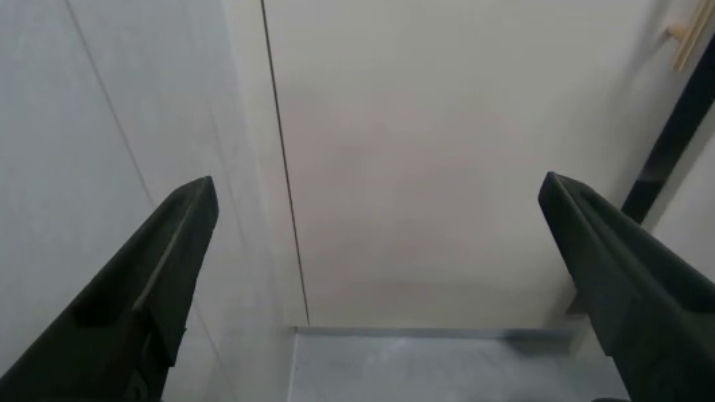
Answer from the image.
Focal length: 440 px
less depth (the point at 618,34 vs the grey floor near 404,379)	The point at 618,34
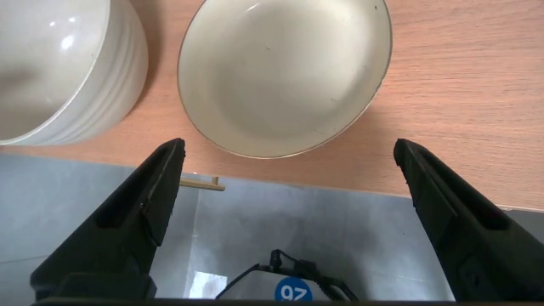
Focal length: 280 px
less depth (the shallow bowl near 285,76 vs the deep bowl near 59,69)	The shallow bowl
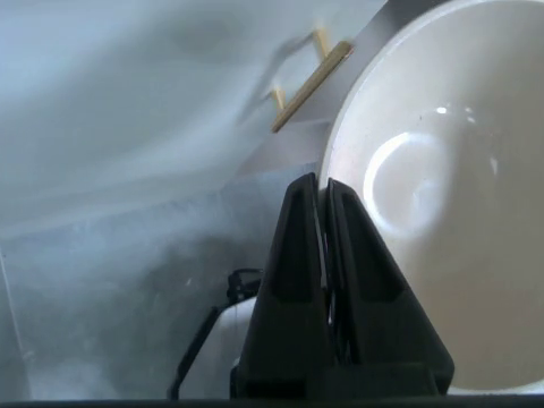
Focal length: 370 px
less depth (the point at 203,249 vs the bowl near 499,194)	The bowl near 499,194
